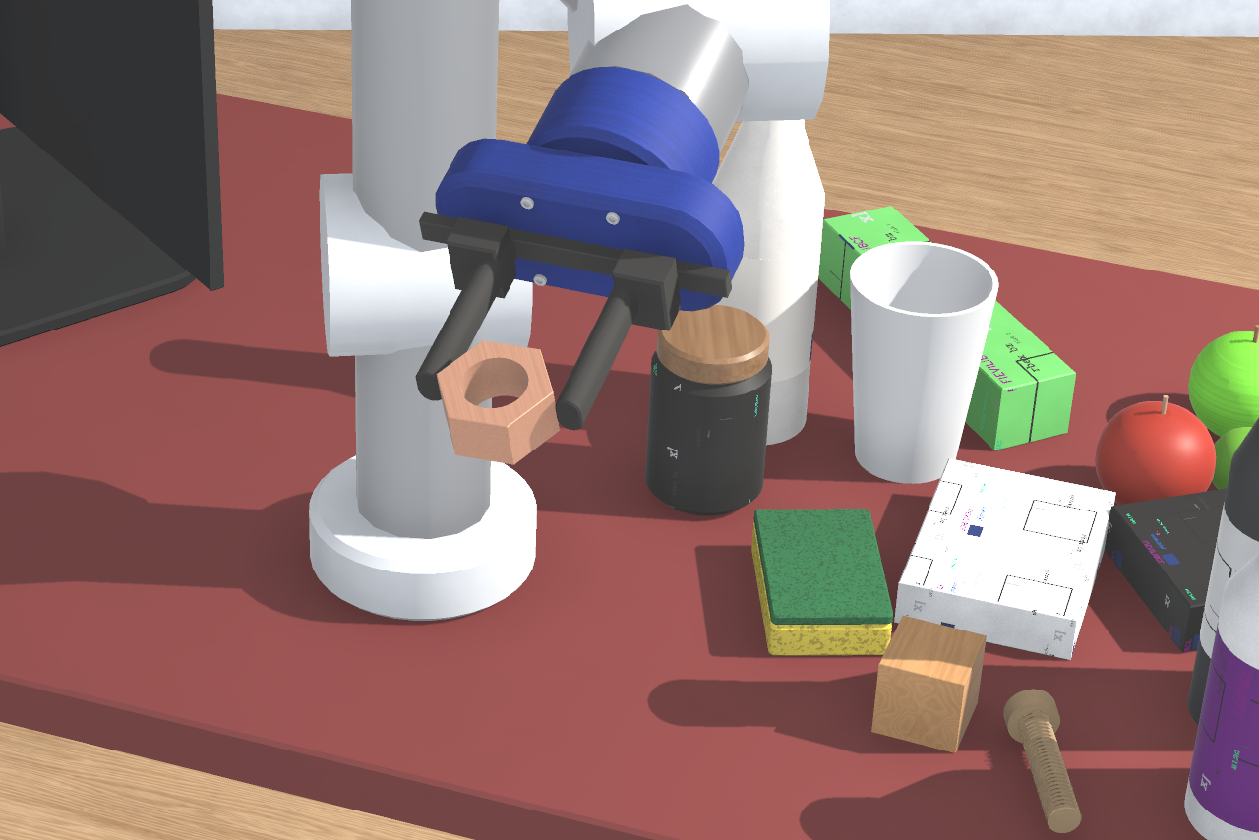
From the viewpoint of this photo, the box at (x=1007, y=557) is 1.46 meters away.
Point (x=350, y=132) lies at a distance from the jar at (x=709, y=411) of about 0.47 meters.
The nut at (x=504, y=424) has a depth from the camera of 1.04 meters.
The estimated distance from the bolt at (x=1044, y=755) to point (x=833, y=180) is 2.29 meters.
The estimated depth of the bolt at (x=1044, y=755) from the camera is 1.34 meters.
